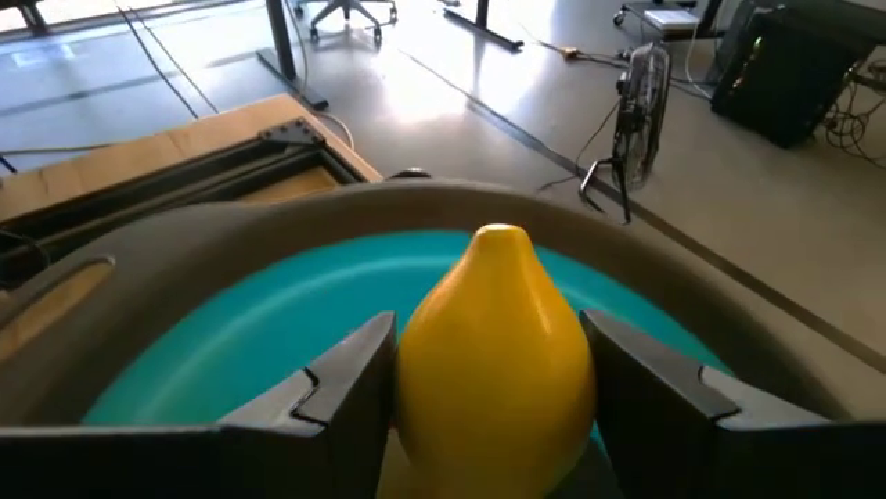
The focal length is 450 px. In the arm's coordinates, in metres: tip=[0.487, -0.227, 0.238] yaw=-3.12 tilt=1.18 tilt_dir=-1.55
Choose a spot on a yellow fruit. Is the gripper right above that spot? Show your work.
Yellow fruit: at (497, 345)
Spot straight below the gripper: (495, 325)
Gap right in the picture ≈ -0.001 m
Gap up in the picture ≈ -0.019 m
Picture right, in the arm's axes = (cos(yaw), sin(yaw)) = (cos(-3.12), sin(-3.12)) = (-1.000, -0.022)
Picture up, in the arm's axes = (-sin(yaw), cos(yaw)) = (0.022, -1.000)
Move = gap right · picture right + gap up · picture up = -0.001 · (-1.000, -0.022) + (-0.019) · (0.022, -1.000) = (0.001, 0.019) m
New position = tip + move = (0.487, -0.227) + (0.001, 0.019) = (0.488, -0.208) m
Length of the move = √(0.001² + 0.019²) = 0.019 m
Lined up (within 0.02 m)? 0.019 < 0.02, so yes
